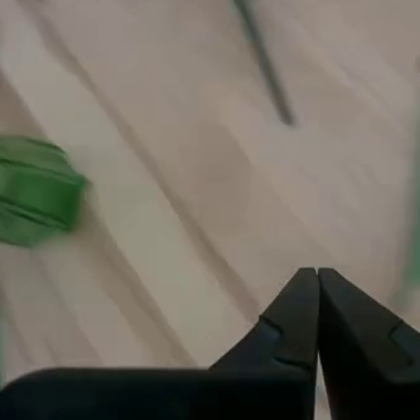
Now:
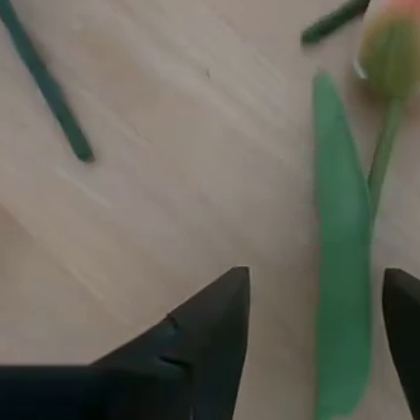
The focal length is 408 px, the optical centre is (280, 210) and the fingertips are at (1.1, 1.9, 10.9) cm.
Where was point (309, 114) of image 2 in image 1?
out of view
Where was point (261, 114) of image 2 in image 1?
[393, 105]
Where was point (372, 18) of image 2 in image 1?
out of view
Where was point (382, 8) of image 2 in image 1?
out of view
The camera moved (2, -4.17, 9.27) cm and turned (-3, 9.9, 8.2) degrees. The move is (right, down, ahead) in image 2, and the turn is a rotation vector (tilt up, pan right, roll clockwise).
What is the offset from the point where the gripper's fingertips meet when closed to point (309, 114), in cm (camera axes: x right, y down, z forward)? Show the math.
Match in image 1: out of view, so can't triangulate
Depth by eye: about 12.8 cm
Right of the camera = (x - centre x) * depth / focal length = (309 - 280) * 12.8 / 408 = 0.9 cm
Down from the camera = (y - centre y) * depth / focal length = (114 - 210) * 12.8 / 408 = -3.0 cm
From the fingertips = (right, down, depth) - fingertips = (0.9, -3.0, 12.8) - (1.1, 1.9, 10.9) = (-0.2, -4.9, 1.9) cm
Would closing now pinch that exact spot? no
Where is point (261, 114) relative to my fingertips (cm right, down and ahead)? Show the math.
Match in image 1: (393, 105)
Lens distortion: small
With the camera's turn undone = (393, 105) rotated by (3, -9.9, -8.2) degrees = (304, 75)
Disparity in x = 304 - 261 = 43 px
Pixels from centre = 304 - 280 = 24 px
Depth = (focal length * move right - pixels from centre * move ahead) / disparity = (408 * 2 - 24 * 9.27) / 43 = (816 - 222.48) / 43 = 593.52 / 43 = 13.8 cm
Right of the camera = (x - centre x) * depth / focal length = (261 - 280) * 13.8 / 408 = -0.6 cm
Down from the camera = (y - centre y) * depth / focal length = (114 - 210) * 13.8 / 408 = -3.2 cm
From the fingertips = (right, down, depth) - fingertips = (-0.6, -3.2, 13.8) - (1.1, 1.9, 10.9) = (-1.7, -5.1, 2.9) cm
Would closing now pinch that exact spot? no
